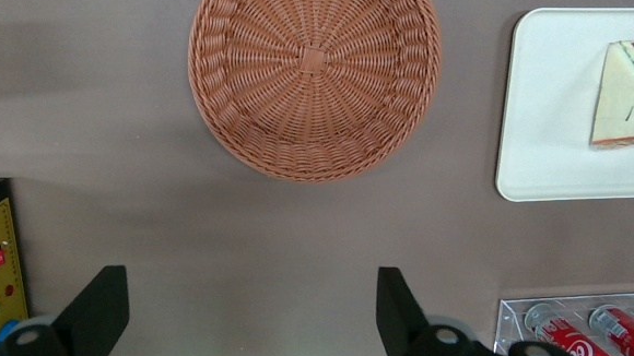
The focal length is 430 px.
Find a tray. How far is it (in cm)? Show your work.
Location: (548, 159)
Opposite edges: (565, 9), (565, 199)
Size in pixels = 199 − 9 = 190 px
Real size ≈ 26.9 cm
Distance = focal length × real size / size in pixels = 430 × 26.9 / 190 = 60.9 cm
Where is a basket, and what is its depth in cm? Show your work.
Location: (314, 38)
Opposite edges: (189, 53), (439, 53)
Size in pixels = 439 − 189 = 250 px
Real size ≈ 28.9 cm
Distance = focal length × real size / size in pixels = 430 × 28.9 / 250 = 49.7 cm
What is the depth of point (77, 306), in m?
0.12
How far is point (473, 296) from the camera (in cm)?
64.8
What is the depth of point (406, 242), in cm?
61.7
